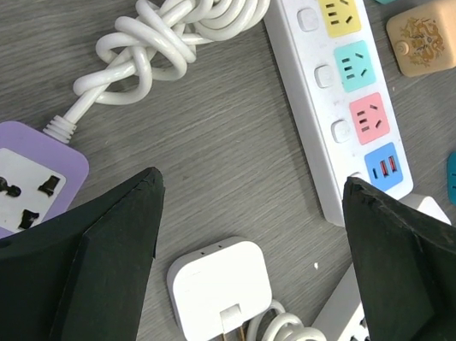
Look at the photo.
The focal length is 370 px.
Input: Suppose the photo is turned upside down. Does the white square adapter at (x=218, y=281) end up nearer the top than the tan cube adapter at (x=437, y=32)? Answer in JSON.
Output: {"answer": "yes"}
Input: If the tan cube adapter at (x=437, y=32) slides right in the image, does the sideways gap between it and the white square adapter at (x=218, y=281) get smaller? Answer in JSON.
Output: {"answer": "no"}
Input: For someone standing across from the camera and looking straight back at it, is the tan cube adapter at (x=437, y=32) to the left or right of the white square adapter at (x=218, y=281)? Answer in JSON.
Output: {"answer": "left"}
